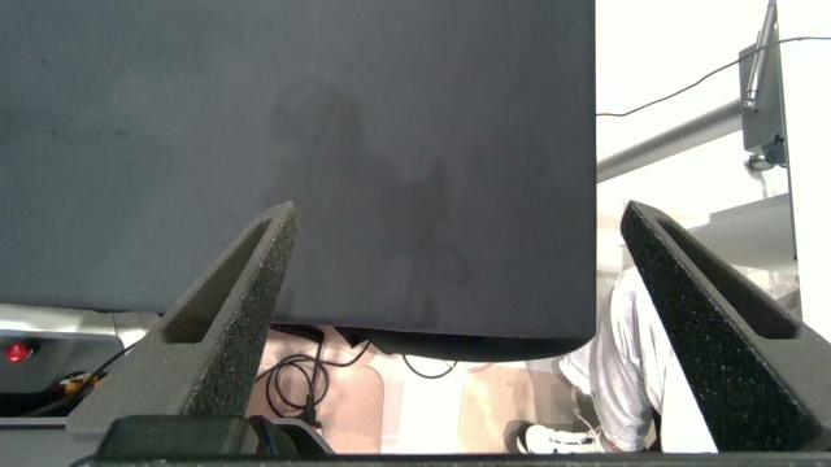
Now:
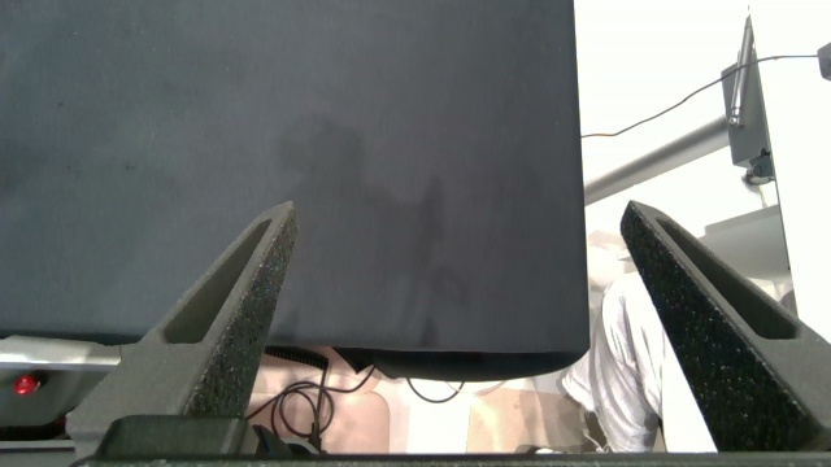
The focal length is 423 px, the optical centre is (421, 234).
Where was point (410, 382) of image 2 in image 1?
[406, 357]
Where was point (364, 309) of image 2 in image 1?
[367, 290]
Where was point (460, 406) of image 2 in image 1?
[453, 382]
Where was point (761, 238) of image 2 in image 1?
[769, 227]
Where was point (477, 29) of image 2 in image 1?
out of view
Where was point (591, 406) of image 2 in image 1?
[587, 390]
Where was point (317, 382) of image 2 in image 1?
[312, 355]
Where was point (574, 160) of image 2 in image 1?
[588, 140]
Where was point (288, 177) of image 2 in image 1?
[290, 149]
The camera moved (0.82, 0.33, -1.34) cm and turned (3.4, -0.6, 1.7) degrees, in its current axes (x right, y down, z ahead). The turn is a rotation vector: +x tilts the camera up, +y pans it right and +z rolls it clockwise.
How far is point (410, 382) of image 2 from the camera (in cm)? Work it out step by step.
Same point in image 1: (406, 357)
Lens distortion: small
With the camera's turn undone = (406, 357) rotated by (-3.4, 0.6, -1.7) degrees = (414, 385)
Shift in x = 414 - 410 = 4 px, too small to triangulate
Depth by eye ≈ 105.8 cm
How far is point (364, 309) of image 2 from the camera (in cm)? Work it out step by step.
Same point in image 1: (367, 290)
Lens distortion: small
With the camera's turn undone = (367, 290) rotated by (-3.4, 0.6, -1.7) degrees = (373, 317)
Shift in x = 373 - 364 = 9 px, too small to triangulate
Depth by eye ≈ 30.9 cm
